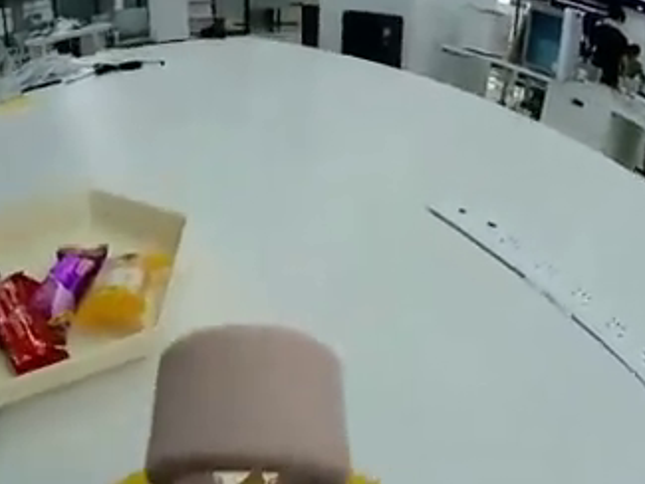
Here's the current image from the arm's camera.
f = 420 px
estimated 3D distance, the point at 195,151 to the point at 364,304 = 0.318 m
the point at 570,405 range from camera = 0.221 m
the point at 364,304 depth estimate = 0.284 m
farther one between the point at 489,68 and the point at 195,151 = The point at 489,68
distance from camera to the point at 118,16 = 5.137 m
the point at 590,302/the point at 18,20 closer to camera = The point at 590,302
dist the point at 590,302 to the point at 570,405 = 0.129 m
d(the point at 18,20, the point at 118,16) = 1.679 m
